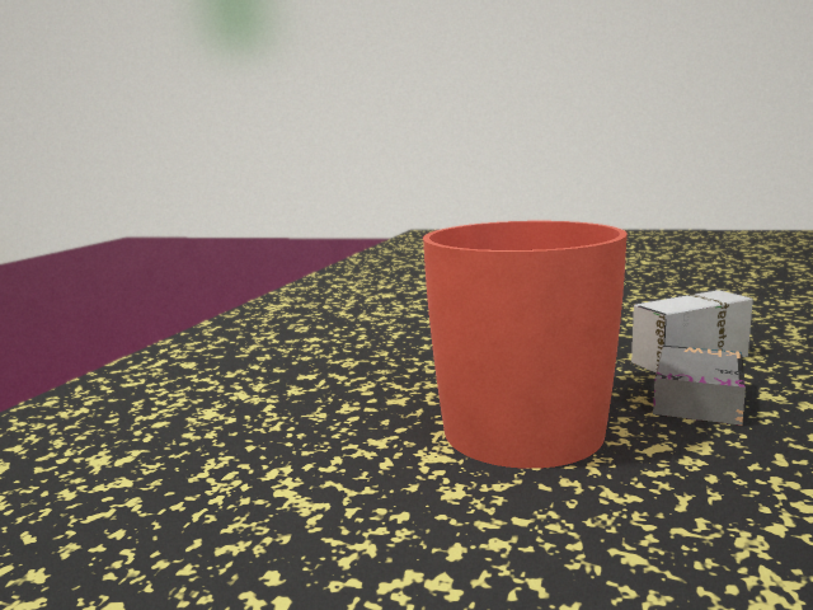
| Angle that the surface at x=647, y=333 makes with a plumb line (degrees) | 0 |
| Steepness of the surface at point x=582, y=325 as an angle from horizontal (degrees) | 87 |
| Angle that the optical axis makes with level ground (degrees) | 15 |
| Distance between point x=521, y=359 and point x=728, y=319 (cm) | 19.8 |
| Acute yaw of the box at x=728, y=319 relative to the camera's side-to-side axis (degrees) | 22 |
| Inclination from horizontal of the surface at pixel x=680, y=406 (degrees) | 90 |
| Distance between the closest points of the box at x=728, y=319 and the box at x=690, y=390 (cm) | 0.5 |
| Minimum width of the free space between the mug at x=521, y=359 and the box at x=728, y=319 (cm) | 3.5 |
